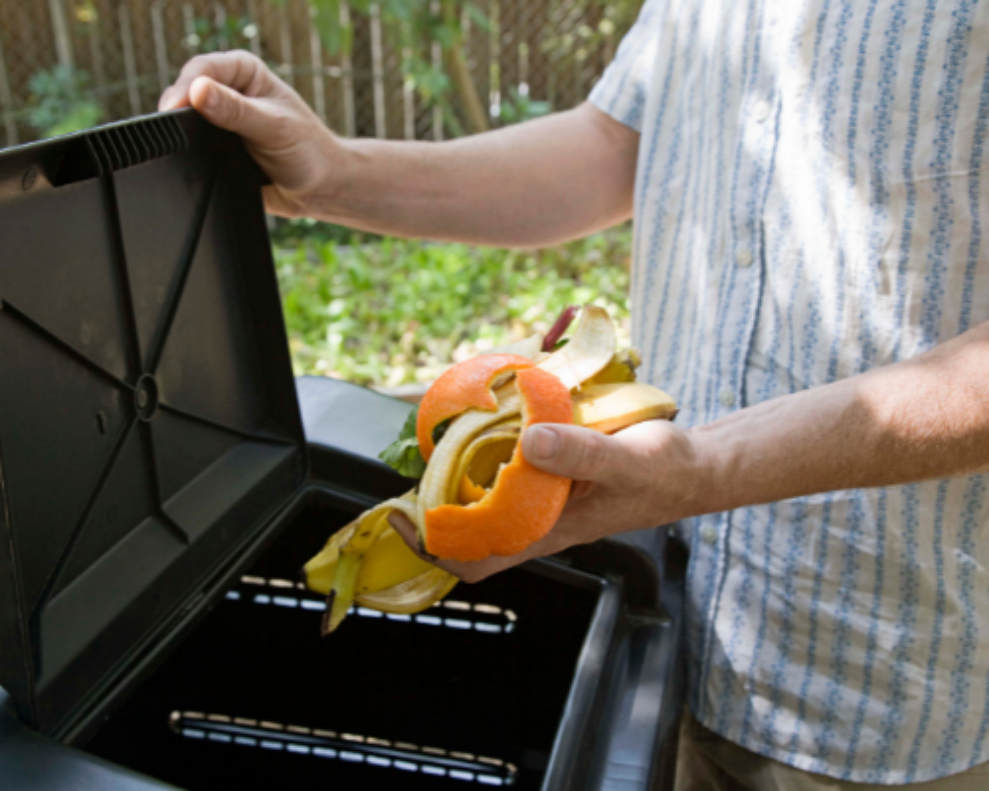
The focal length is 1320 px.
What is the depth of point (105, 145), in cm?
71.7
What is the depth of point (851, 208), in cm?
82.6
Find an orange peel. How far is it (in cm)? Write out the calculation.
Location: (511, 489)
Edges: (467, 560), (566, 388)
Apparent span = sqrt((566 - 467)^2 + (560 - 388)^2) = 198 px
Actual span: about 10.3 cm
Distance = focal length * actual span / apparent span = 1320 * 10.3 / 198 = 68.7 cm
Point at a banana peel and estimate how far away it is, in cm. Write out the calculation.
Location: (481, 473)
Edges: (323, 627), (631, 351)
Apparent span = sqrt((631 - 323)^2 + (627 - 351)^2) = 414 px
Actual span: about 23.5 cm
Distance = focal length * actual span / apparent span = 1320 * 23.5 / 414 = 74.9 cm
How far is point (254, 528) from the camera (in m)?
0.84
